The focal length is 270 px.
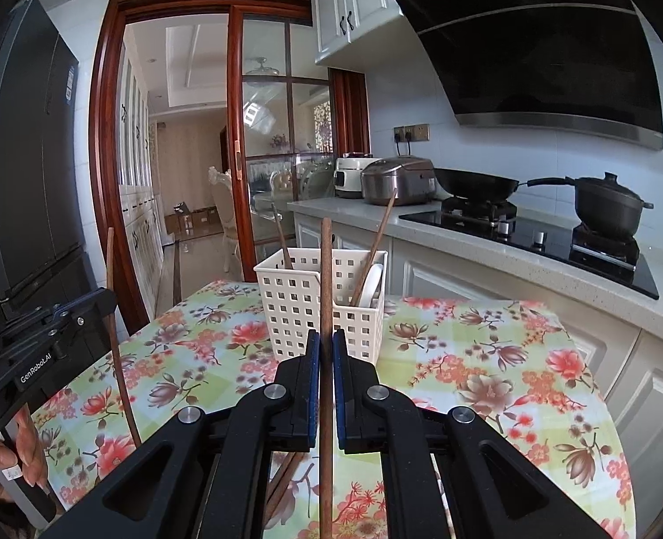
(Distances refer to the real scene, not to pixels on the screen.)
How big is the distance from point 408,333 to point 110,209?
4.724 ft

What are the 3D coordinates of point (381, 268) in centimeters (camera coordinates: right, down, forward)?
(6.3, -0.1, 34.3)

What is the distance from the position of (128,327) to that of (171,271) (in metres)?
1.962

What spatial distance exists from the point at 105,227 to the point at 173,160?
473.8 centimetres

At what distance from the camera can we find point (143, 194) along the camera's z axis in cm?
221.0

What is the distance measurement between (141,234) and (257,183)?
1.288 m

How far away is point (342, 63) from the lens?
1261mm

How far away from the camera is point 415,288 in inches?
31.27

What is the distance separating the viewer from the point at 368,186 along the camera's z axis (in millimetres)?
1134

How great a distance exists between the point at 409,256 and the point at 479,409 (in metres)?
0.565

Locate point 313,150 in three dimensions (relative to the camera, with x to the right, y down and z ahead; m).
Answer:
(-0.110, -0.751, 1.613)

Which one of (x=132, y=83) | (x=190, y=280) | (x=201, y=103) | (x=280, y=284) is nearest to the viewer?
(x=280, y=284)

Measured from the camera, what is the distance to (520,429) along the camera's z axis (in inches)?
8.45

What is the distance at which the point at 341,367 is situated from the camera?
0.091m

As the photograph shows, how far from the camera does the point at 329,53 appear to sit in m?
1.133

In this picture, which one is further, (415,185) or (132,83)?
(132,83)

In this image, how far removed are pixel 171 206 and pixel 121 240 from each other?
15.019 feet

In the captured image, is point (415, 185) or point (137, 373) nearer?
point (137, 373)

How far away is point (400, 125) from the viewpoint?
135.9cm

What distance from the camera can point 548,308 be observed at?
1.391 ft

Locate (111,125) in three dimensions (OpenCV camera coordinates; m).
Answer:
(-1.132, -0.755, 0.919)

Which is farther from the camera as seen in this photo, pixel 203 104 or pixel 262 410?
pixel 203 104

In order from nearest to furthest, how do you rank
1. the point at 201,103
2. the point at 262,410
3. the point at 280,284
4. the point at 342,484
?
the point at 262,410
the point at 342,484
the point at 280,284
the point at 201,103
